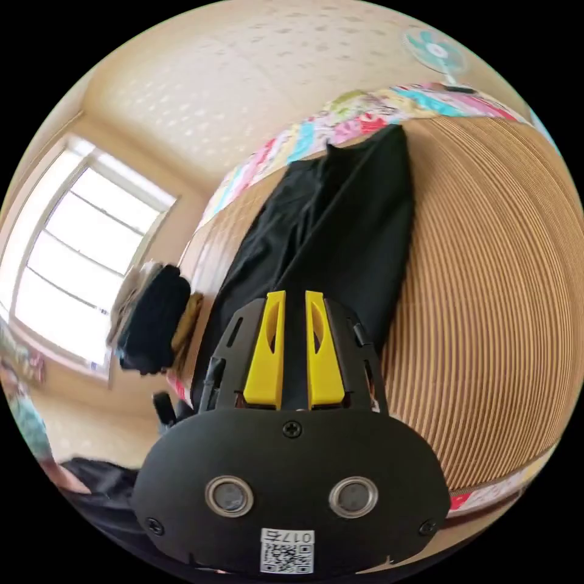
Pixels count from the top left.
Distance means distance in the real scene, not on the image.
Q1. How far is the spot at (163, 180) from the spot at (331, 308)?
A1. 223.2 centimetres.

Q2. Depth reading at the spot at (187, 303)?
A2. 50.8 centimetres.

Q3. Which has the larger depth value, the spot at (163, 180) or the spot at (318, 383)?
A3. The spot at (163, 180).

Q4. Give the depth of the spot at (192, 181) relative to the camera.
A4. 144.3 centimetres.

